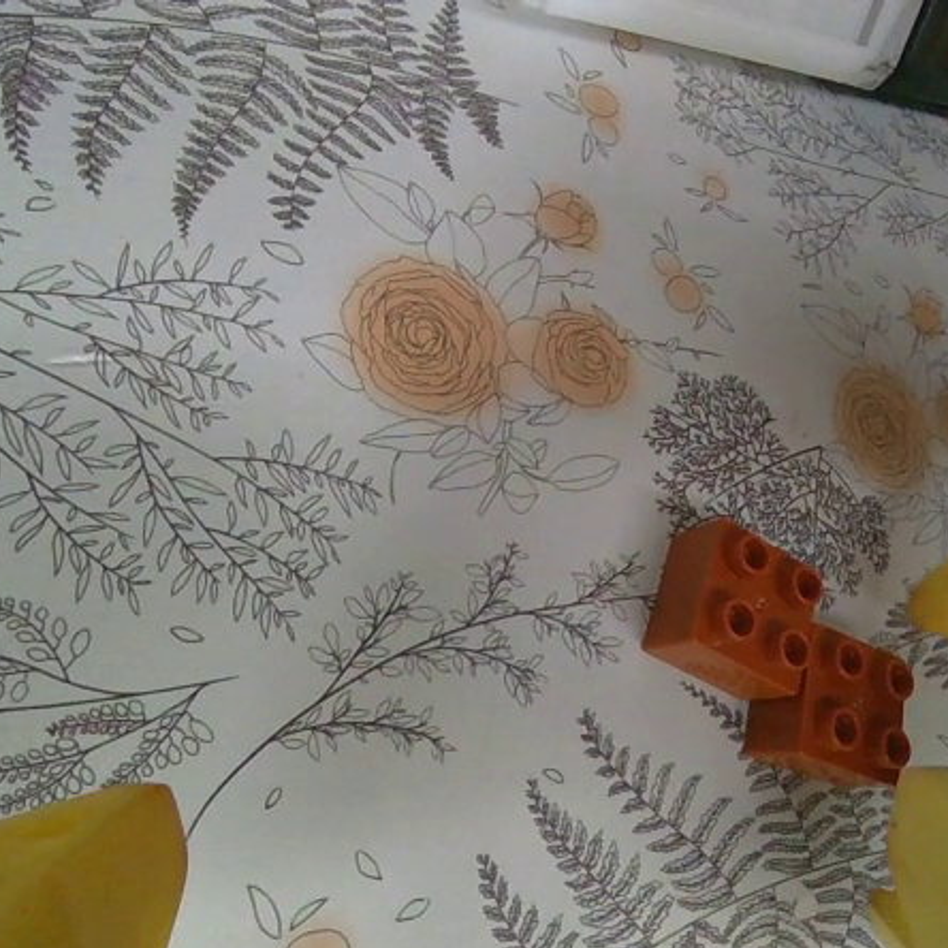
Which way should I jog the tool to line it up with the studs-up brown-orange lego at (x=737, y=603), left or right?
right
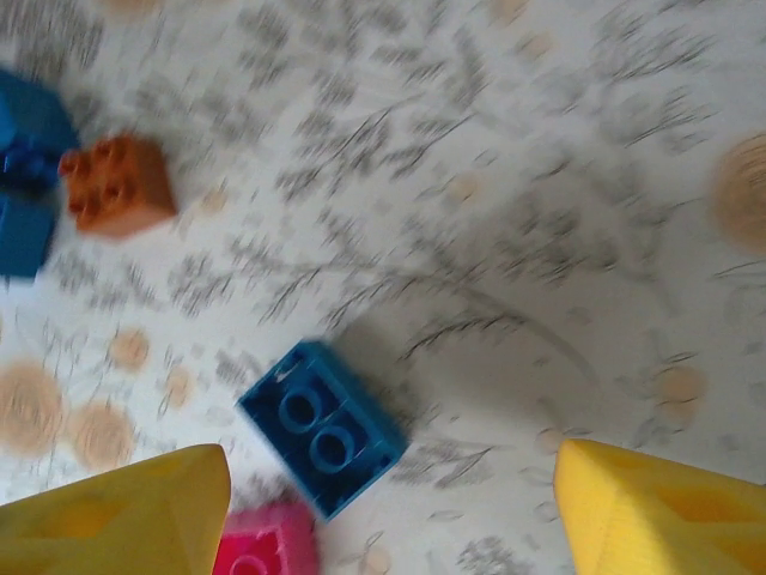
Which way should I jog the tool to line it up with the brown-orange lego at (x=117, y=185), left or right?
left
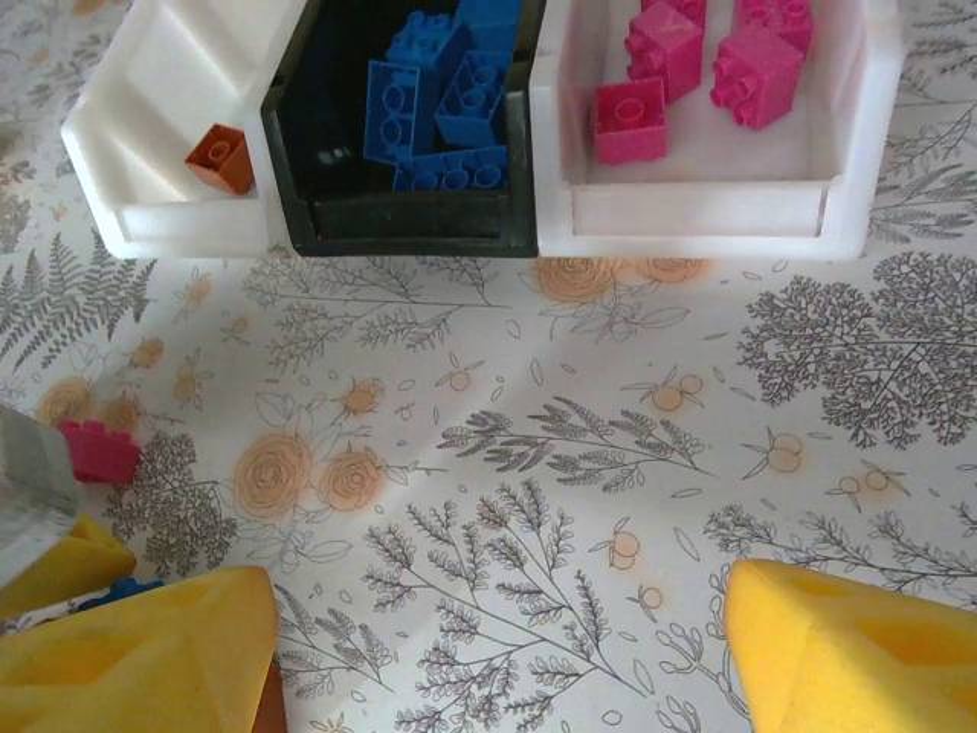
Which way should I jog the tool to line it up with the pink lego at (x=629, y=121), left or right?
right
